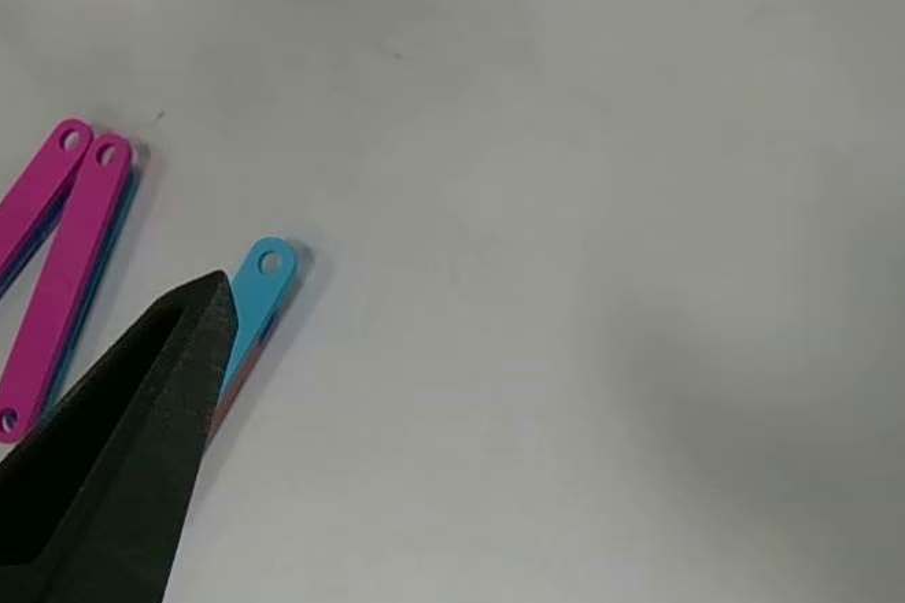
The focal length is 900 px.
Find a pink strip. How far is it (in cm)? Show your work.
Pixel: (84, 225)
Edge pixels: (5, 441), (118, 135)
Span in pixels = sqrt((118 - 5)**2 + (441 - 135)**2) = 326 px
True span ~ 13.0 cm
Distance = focal length * true span / span in pixels = 900 * 13.0 / 326 = 35.9 cm
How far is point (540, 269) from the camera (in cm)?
32.6
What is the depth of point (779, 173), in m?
0.317
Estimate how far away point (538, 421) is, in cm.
31.3
